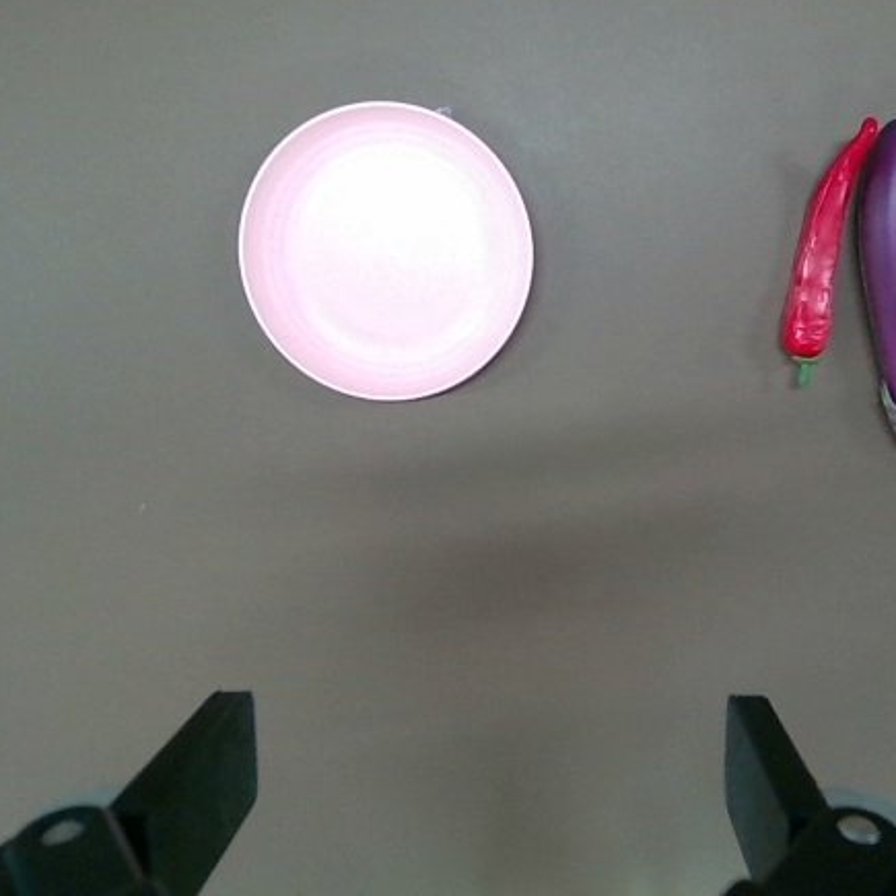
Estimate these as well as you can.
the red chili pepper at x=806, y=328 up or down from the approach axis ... up
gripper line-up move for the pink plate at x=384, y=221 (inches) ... 3.9 to the left, then 6.2 up
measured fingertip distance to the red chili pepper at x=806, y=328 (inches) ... 17.3
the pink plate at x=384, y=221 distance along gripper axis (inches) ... 15.6
